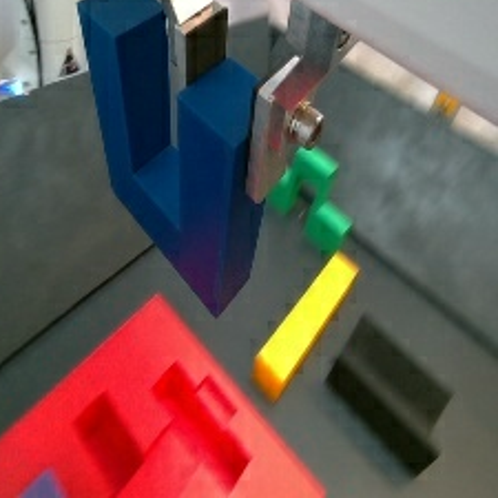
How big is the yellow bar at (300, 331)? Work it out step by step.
Physical span ~ 20.6 cm
Opposite edges: (259, 387), (352, 263)
Apparent span = sqrt((352 - 259)**2 + (387 - 263)**2) = 155 px
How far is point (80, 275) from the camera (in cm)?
45.1
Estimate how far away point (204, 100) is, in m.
0.130
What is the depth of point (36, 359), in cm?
40.3
